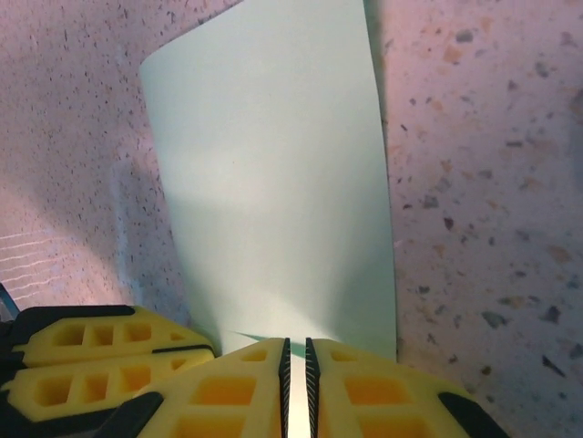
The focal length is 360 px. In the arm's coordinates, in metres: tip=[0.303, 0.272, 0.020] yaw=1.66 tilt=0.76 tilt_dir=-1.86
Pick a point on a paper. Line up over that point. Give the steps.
Paper: at (261, 100)
Where the gripper would land: (328, 335)
Error right in the image ≈ -0.023 m
Error up in the image ≈ 0.067 m
Image right, in the arm's axes = (cos(yaw), sin(yaw)) = (cos(1.66), sin(1.66)) = (-0.089, 0.996)
Image up, in the arm's axes = (-sin(yaw), cos(yaw)) = (-0.996, -0.089)
Move = error right × image right + error up × image up = -0.023 × (-0.089, 0.996) + 0.067 × (-0.996, -0.089) = (-0.065, -0.029) m
Goal = tip + move = (0.303, 0.272) + (-0.065, -0.029) = (0.238, 0.243) m
Distance to move = √((-0.065)² + (-0.029)²) = 0.071 m
Lined up already (within 0.02 m)? 0.071 ≥ 0.02, so no
